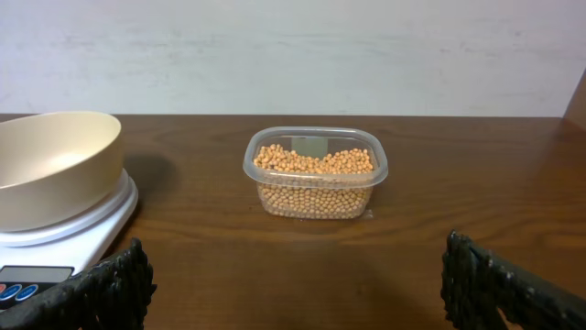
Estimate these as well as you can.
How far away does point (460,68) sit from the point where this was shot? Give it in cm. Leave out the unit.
55.7

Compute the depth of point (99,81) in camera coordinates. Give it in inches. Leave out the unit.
22.7

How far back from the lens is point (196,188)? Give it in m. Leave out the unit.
0.400

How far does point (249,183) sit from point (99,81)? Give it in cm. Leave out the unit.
40.5

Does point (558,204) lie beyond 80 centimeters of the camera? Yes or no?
No

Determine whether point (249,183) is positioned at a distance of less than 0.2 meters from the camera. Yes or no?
No

